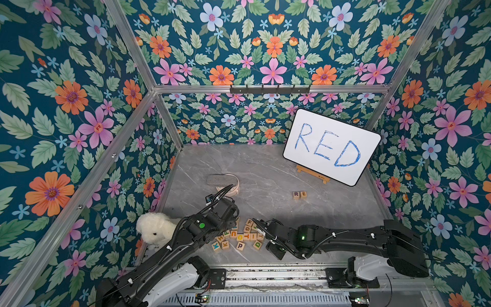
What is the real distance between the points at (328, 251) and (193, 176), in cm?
81.7
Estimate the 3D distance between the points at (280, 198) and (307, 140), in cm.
34.1
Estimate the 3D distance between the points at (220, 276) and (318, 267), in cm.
40.5
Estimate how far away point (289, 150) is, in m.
1.058
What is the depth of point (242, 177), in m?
1.071
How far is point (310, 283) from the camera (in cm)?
74.1
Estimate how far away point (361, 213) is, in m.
0.937
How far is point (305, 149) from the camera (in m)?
1.021
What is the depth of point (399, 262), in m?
0.413
